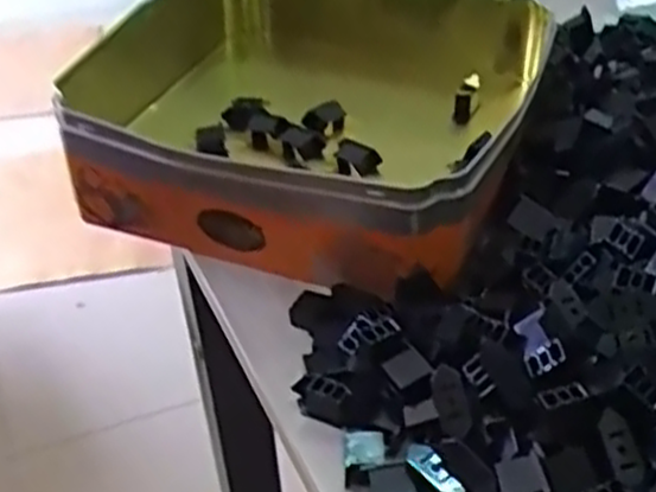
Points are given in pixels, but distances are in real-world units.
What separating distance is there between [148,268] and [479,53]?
1144mm

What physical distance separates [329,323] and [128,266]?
1270 millimetres

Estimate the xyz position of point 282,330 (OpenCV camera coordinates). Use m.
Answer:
(-0.023, 0.043, 0.453)

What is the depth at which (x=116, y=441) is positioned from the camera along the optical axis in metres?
1.44

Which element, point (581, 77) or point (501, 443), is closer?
point (501, 443)

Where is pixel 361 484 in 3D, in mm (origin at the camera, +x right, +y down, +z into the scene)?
(14, 103, 375)

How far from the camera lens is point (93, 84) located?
0.50 metres

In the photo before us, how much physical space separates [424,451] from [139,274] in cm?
137.4

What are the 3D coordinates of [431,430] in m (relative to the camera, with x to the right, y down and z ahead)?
(0.044, 0.080, 0.374)

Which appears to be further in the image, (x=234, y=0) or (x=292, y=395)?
(x=234, y=0)

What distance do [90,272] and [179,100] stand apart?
1.12m

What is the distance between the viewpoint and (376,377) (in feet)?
1.30

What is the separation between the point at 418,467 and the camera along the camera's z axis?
1.205 ft

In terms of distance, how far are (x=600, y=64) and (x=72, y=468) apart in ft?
3.90

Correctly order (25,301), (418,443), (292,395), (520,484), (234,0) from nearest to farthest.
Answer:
1. (520,484)
2. (418,443)
3. (292,395)
4. (234,0)
5. (25,301)

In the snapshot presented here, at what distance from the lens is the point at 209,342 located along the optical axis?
656mm

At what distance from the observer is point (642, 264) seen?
1.226 ft

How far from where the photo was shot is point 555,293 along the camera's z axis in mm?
366

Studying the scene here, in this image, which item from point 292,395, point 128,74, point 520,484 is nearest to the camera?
point 520,484

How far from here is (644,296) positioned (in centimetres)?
36.0

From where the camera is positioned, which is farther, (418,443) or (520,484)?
(418,443)

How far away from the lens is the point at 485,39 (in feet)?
2.13

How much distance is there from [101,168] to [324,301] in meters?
0.13
